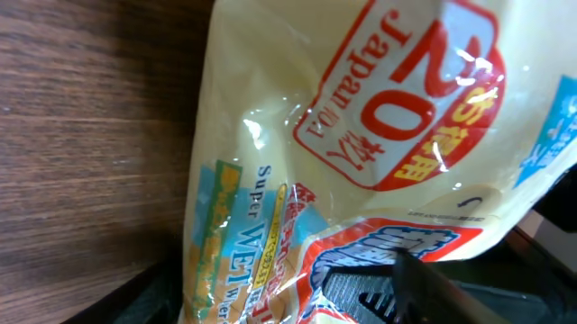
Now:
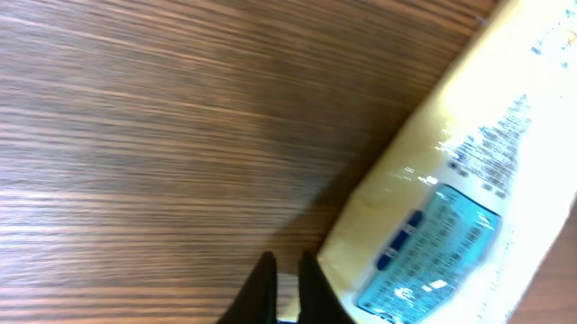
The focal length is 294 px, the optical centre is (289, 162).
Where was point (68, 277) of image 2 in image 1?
out of view
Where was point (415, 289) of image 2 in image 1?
out of view
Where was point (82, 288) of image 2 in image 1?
out of view
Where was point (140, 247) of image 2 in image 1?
out of view
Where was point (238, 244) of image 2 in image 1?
out of view
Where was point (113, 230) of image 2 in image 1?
out of view
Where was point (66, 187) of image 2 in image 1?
out of view
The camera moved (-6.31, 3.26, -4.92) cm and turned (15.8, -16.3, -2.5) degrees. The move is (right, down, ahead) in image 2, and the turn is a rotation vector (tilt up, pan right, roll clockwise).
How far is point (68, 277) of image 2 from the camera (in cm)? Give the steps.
Same point in image 1: out of view, so can't triangulate
Depth by eye ≈ 10.4 cm
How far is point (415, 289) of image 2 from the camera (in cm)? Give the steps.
Same point in image 1: out of view, so can't triangulate
Depth by eye ≈ 11.6 cm
